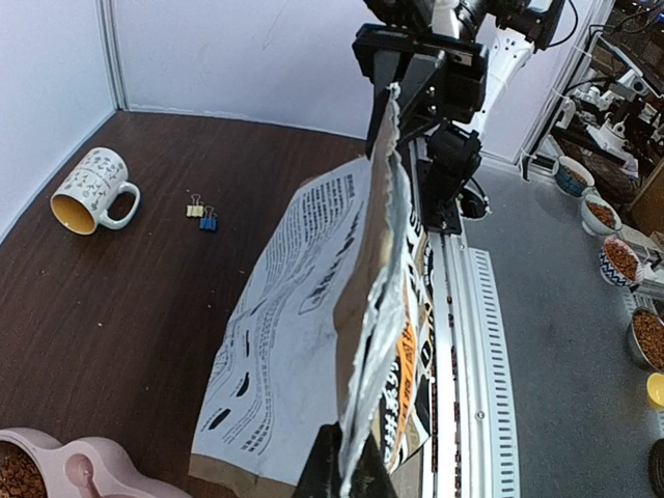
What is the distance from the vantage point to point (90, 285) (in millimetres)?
398

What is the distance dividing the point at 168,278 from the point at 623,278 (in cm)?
77.0

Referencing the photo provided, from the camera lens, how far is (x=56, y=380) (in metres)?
0.310

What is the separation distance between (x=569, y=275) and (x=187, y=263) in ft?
2.115

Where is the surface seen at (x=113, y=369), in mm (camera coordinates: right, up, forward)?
(-269, -130, 339)

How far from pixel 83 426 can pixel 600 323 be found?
2.558 feet

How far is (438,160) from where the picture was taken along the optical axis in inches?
20.94

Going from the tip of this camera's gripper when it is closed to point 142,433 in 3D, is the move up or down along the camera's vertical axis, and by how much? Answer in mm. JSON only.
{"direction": "down", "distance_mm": 135}

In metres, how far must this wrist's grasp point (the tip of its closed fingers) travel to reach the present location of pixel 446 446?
0.327

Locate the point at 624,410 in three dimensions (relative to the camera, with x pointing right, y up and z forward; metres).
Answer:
(0.448, -0.239, 0.393)

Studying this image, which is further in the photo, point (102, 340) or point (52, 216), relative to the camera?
point (52, 216)

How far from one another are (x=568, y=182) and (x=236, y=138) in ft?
2.474

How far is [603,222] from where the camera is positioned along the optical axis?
23.90 inches

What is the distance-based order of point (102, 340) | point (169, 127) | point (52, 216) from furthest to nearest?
point (169, 127)
point (52, 216)
point (102, 340)

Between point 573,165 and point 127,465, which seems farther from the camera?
point 573,165

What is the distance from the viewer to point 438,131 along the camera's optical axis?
515mm

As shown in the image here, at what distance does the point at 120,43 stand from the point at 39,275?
0.576 m

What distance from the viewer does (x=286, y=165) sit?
0.617 m

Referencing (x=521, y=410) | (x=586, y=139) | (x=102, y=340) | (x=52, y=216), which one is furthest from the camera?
(x=586, y=139)

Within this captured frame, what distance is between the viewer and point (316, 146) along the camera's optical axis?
2.197 feet

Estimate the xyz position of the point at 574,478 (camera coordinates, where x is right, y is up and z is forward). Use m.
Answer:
(0.306, -0.288, 0.326)

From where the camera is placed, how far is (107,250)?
438mm

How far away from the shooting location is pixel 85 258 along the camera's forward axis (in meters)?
0.422

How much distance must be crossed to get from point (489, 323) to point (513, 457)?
19.2 centimetres

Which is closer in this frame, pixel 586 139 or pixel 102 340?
pixel 102 340

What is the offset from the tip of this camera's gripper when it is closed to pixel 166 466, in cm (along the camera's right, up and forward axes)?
(-18.3, -16.2, 19.6)

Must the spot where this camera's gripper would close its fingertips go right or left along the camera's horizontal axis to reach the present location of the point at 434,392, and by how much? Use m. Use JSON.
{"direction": "right", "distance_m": 0.112}
